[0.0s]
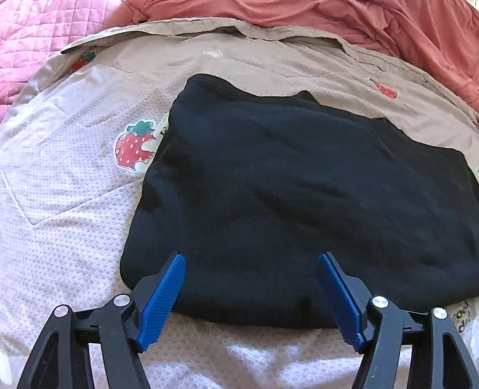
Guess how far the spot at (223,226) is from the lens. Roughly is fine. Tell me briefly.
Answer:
14 cm.
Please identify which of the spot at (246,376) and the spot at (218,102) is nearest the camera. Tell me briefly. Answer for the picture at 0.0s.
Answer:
Looks like the spot at (246,376).
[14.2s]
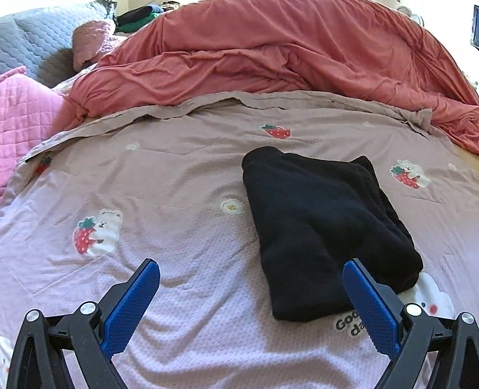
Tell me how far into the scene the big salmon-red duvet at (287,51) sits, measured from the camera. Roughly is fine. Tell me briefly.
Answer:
Roughly 56 cm from the viewpoint.
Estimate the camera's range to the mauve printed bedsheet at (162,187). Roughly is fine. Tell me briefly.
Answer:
36 cm from the camera.
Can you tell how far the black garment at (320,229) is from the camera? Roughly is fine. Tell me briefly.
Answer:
Close to 23 cm.
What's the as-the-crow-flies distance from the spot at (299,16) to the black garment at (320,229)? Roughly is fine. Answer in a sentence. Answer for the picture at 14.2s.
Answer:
They're about 65 cm apart.
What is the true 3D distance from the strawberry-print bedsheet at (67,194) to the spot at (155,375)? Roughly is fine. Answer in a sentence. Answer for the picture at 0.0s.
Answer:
My estimate is 17 cm.
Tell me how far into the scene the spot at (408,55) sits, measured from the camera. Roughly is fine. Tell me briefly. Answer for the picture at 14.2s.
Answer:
Around 59 cm.
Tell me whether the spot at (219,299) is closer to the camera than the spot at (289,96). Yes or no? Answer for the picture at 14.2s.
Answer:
Yes.
